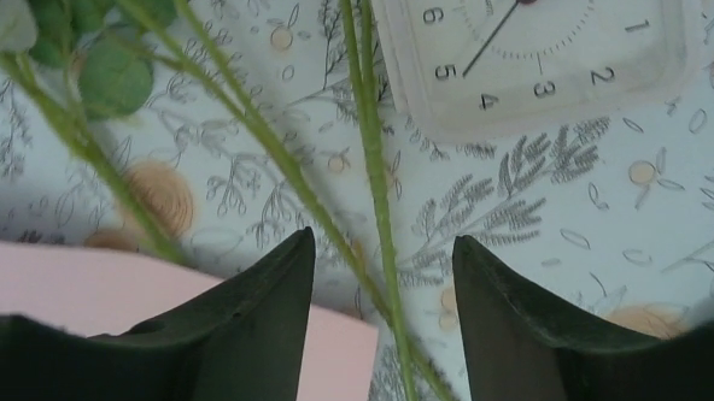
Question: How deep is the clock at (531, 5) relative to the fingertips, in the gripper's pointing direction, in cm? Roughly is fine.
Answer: 5 cm

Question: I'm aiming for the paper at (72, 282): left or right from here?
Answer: Left

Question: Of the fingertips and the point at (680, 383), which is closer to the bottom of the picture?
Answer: The point at (680, 383)

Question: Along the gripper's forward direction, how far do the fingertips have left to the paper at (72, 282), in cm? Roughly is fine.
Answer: 3 cm

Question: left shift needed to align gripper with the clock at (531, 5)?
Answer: Nope

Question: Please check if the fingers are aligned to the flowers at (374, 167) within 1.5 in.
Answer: Yep

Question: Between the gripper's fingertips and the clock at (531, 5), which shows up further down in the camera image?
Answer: The gripper's fingertips

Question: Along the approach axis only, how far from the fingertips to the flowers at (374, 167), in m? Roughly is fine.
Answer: 0.05 m

